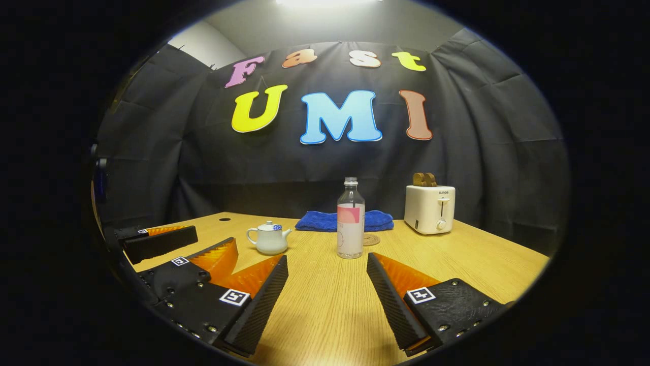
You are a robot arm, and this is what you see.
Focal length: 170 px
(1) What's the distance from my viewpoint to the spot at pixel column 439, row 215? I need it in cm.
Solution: 37.3
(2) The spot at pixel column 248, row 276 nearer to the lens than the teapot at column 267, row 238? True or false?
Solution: true
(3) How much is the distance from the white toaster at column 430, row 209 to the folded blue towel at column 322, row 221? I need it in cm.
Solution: 35.8
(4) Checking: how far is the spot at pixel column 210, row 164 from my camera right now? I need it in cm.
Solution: 67.2
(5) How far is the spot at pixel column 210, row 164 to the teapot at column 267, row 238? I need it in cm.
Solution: 63.7
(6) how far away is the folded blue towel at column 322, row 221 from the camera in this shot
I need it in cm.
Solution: 55.4
